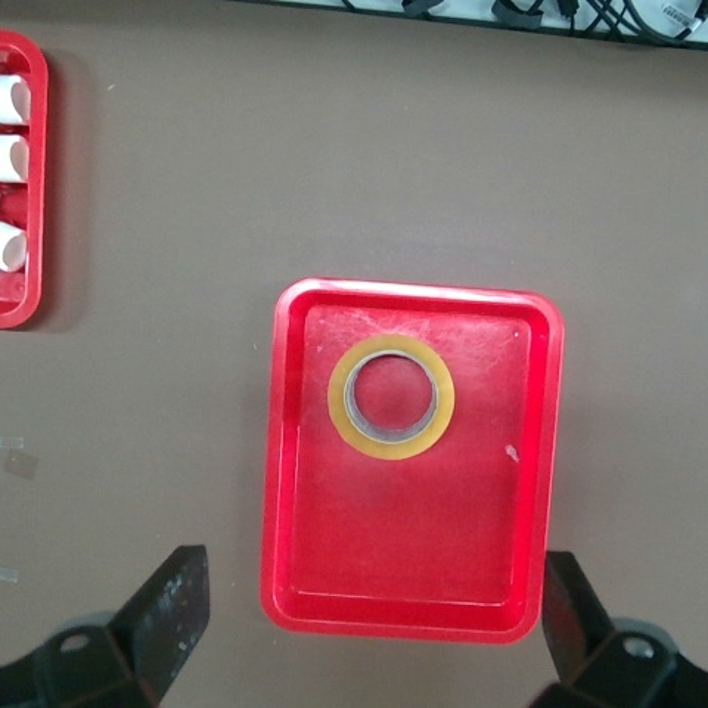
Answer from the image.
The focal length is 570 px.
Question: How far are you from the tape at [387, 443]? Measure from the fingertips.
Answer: 0.341 meters.

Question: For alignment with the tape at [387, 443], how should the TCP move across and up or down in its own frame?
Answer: Left 0.013 meters; down 0.056 meters.

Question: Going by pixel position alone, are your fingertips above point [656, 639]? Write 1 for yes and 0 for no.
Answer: 1.

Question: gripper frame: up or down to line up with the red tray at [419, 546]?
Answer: Down.

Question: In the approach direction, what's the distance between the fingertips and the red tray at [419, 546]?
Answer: 0.378 meters.

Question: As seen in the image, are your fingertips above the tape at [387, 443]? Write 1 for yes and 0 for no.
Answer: 0.

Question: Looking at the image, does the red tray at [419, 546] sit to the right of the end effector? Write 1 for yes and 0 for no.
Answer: 1

